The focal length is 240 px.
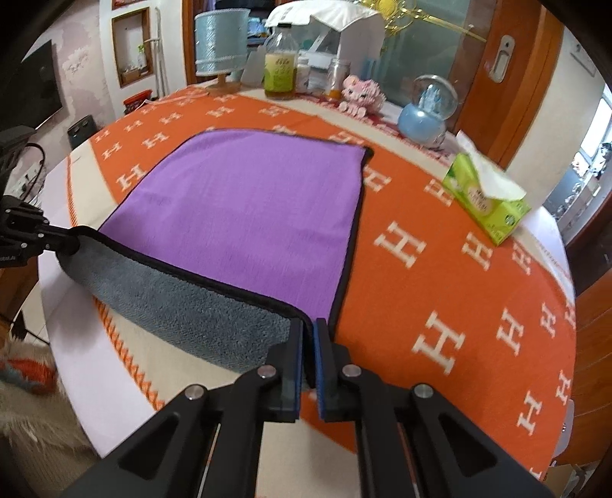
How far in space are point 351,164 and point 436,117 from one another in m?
0.239

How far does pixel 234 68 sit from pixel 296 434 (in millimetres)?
672

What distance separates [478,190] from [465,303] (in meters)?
0.165

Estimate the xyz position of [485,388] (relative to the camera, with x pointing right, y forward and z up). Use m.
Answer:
(0.169, 0.150, -0.119)

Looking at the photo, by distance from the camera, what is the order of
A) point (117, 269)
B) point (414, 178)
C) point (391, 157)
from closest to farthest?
point (117, 269) < point (414, 178) < point (391, 157)

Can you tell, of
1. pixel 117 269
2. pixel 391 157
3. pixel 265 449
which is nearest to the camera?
pixel 265 449

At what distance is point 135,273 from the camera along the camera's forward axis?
0.499ft

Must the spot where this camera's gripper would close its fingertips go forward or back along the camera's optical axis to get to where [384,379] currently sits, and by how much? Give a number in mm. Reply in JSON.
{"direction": "forward", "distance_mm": 28}

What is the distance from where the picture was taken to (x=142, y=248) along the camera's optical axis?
0.194 metres

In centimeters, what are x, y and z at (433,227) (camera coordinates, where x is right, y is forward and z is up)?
(15.4, 25.3, 4.4)

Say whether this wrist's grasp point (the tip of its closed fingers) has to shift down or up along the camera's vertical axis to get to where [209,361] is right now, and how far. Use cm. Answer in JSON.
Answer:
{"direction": "down", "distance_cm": 2.9}

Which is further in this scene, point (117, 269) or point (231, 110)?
point (231, 110)

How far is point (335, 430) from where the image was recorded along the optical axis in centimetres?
13.5

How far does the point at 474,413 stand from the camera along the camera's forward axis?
13.7cm

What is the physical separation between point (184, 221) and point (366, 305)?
194mm

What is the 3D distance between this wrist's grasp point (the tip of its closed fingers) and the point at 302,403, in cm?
6.3

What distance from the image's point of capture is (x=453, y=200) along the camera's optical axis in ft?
0.959

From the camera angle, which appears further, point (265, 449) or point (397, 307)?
point (397, 307)

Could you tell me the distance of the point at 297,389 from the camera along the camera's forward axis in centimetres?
7.0

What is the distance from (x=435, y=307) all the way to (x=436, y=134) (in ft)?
1.141

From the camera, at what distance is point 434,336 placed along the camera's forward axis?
17.9 cm

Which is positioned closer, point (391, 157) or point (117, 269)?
point (117, 269)

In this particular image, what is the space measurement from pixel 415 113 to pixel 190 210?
0.421 m

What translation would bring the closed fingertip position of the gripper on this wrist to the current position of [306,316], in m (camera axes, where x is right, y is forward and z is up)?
(-0.001, 0.002, 0.006)

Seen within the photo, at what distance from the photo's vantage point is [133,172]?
0.879 feet

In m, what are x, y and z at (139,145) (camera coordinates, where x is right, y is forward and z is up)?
(-0.314, 0.313, 0.221)

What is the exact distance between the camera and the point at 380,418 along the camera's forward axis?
0.052 meters
